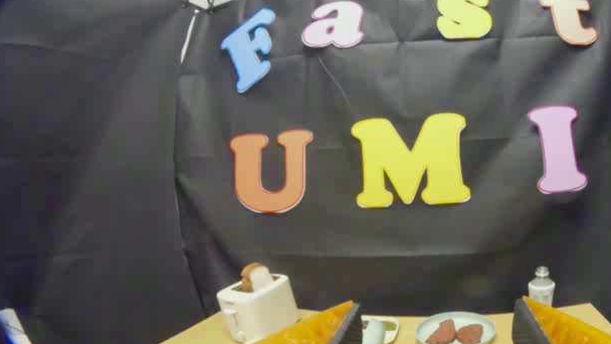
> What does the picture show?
A table with a toaster holding bread, a plate of brown pieces and a bottle stands before a black backdrop with large colourful letters, with gripper fingers at the bottom edge.
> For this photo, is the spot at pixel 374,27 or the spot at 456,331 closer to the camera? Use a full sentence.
When the spot at pixel 374,27 and the spot at 456,331 are compared by distance to the camera, the closer is the spot at 456,331.
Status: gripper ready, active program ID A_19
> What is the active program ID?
A_19
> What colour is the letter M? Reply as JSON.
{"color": "yellow"}
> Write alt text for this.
Colourful letters on a black backdrop above a table with a toaster and a plate of food.
